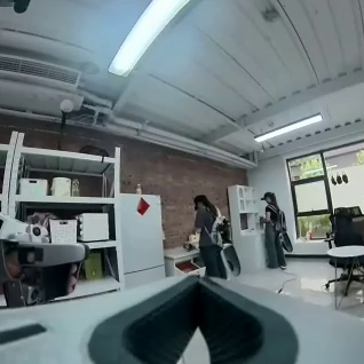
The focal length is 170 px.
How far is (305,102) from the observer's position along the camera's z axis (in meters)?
2.058

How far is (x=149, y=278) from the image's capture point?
1.798 meters

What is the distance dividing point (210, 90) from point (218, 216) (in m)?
1.778

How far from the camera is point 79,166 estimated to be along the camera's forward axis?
1.847 m

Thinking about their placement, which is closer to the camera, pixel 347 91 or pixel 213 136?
pixel 347 91

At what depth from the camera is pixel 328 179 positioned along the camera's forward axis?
3.319 meters

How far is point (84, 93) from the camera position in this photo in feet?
5.910

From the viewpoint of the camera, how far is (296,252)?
11.454 ft

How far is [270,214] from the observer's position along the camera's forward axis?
3415 millimetres

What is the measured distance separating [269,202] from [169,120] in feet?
8.932

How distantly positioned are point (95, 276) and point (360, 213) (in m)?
3.540

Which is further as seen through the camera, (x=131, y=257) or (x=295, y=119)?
(x=295, y=119)

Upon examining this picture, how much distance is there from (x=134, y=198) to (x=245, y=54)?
2017 mm

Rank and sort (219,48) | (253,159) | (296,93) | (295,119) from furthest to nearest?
(253,159), (295,119), (296,93), (219,48)

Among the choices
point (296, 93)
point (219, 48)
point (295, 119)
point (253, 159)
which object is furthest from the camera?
point (253, 159)

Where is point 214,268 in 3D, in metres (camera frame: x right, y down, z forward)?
(0.437, 1.202, 2.196)

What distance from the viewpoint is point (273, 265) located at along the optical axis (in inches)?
123.98

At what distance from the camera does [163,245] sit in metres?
2.720

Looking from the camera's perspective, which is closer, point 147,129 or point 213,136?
point 147,129

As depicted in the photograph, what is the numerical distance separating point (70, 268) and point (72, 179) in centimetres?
214.3

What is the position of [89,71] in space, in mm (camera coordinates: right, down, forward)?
(-840, -993, 1355)

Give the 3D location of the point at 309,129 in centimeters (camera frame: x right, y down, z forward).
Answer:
(281.7, -122.7, 321.2)

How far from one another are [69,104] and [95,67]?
0.541m
